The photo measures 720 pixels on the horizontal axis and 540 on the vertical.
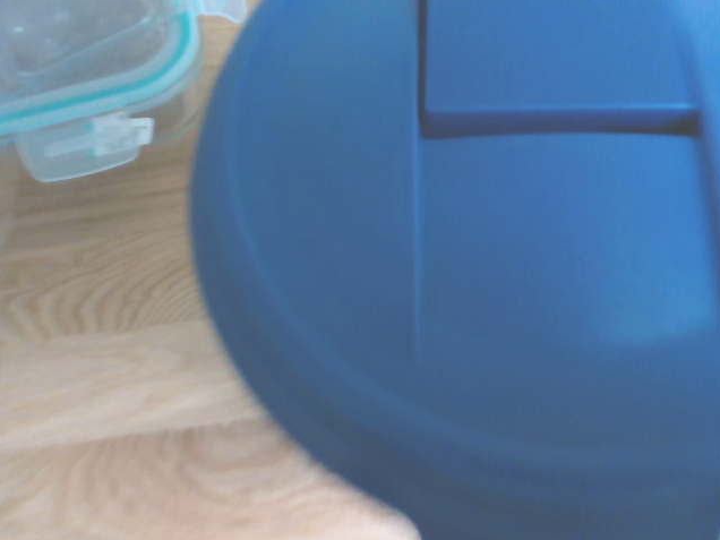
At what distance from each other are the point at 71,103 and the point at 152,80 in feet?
0.12

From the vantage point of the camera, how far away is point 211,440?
31.0cm

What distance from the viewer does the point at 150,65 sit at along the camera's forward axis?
1.090ft

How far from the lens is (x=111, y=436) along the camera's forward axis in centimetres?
31.2

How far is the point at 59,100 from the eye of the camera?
0.32 m

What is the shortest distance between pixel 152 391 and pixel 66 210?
11.3 cm

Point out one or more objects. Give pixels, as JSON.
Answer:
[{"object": "clear food container", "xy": [91, 77]}, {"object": "blue lid", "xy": [508, 282]}]

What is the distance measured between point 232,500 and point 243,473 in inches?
0.47

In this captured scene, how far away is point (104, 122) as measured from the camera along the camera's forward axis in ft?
1.07

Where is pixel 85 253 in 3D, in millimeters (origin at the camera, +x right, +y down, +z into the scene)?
(-140, -9, 352)

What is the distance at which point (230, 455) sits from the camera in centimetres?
30.7

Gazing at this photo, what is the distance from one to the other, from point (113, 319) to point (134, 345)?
0.71 inches

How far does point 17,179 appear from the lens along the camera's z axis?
0.37 m

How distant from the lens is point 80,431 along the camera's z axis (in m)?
0.31

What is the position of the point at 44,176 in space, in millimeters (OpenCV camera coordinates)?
(-145, -43, 318)
